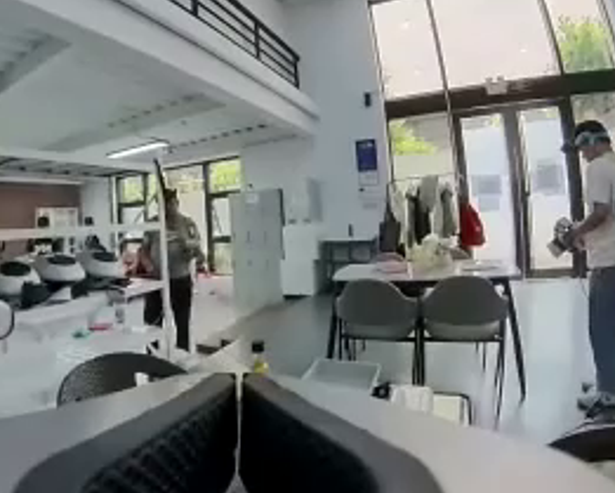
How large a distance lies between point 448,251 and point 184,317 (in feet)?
7.469

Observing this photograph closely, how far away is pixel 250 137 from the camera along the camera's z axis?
5686 millimetres

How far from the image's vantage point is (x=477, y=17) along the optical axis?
4.566 metres

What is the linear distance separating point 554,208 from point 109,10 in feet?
18.155

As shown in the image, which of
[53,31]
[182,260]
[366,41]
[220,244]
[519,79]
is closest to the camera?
[53,31]

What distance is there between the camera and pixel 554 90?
4318 millimetres

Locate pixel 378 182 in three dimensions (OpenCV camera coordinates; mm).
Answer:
(1026, -897, 5100)

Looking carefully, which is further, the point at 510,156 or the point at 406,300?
the point at 510,156

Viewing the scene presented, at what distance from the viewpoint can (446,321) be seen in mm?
1941

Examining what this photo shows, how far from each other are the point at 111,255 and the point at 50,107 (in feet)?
8.808

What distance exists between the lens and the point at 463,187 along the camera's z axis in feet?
16.168

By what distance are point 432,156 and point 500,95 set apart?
1310 mm

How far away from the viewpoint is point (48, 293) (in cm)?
160.1

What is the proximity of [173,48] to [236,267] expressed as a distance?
3.728 meters

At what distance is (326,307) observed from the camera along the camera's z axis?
459.1 centimetres

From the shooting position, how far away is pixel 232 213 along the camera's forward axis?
18.346 feet

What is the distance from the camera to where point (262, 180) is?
18.790 feet

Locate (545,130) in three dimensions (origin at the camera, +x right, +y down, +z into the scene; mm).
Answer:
(3354, -1490, 4493)

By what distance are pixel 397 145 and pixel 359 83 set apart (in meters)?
1.088

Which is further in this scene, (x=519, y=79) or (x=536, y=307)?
(x=519, y=79)

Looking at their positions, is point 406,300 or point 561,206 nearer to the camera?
point 406,300

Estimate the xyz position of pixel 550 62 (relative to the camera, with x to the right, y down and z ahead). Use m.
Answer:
(3.512, -2.427, 4.285)

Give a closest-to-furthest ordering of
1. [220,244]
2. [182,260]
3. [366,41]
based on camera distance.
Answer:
[182,260]
[366,41]
[220,244]
